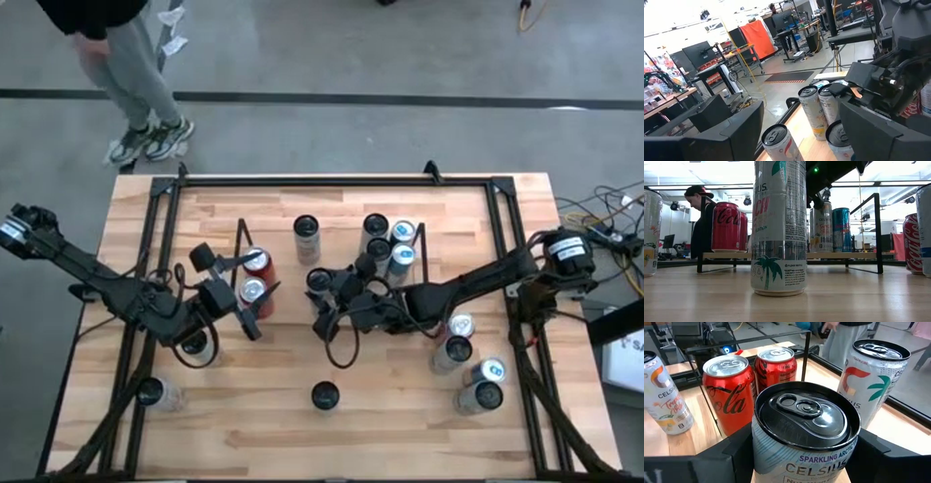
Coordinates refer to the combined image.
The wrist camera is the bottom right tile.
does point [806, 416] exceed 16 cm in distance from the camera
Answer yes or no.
No.
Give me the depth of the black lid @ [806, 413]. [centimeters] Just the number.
7.7
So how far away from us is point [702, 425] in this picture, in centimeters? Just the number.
31.8
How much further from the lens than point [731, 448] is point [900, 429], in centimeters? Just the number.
25.8
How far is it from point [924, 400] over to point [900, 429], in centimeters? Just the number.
195.3
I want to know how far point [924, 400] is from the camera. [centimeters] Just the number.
170.4
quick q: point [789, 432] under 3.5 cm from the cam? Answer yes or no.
No.
